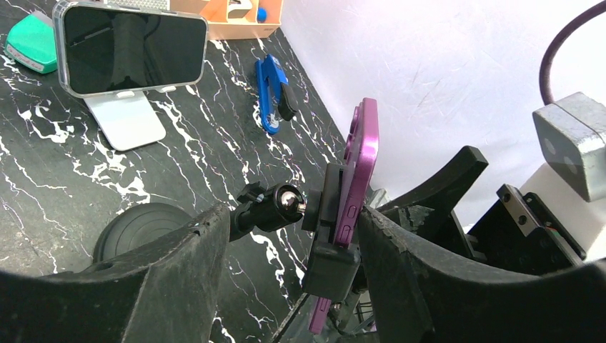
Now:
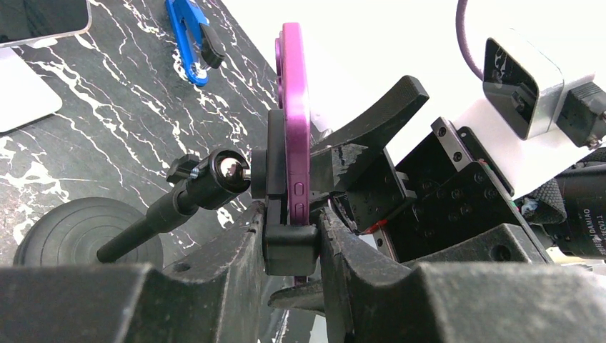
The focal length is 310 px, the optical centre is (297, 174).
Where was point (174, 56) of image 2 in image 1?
[255, 106]
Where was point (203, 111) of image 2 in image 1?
[270, 155]
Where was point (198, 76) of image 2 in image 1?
[271, 125]
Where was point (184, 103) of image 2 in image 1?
[256, 147]
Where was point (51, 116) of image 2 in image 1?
[155, 143]
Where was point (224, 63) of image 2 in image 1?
[294, 117]
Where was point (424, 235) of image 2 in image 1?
hidden
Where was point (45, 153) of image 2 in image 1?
[145, 172]
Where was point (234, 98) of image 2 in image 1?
[298, 148]
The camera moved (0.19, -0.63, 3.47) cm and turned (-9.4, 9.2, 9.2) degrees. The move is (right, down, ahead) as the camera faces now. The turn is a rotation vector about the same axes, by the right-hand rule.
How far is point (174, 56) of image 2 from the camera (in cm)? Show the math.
Match in image 1: (255, 106)
Lens distortion: small
With the camera's turn undone = (255, 106) rotated by (9.4, -9.2, -9.2) degrees = (183, 59)
Parallax in x = 183 - 174 = 9 px, too small to triangulate
Estimated depth ≈ 45.1 cm
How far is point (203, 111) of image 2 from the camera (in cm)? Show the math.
Match in image 1: (270, 155)
Lens distortion: small
With the camera's turn undone = (270, 155) rotated by (9.4, -9.2, -9.2) degrees = (210, 111)
Parallax in x = 210 - 203 = 7 px, too small to triangulate
Estimated depth ≈ 45.2 cm
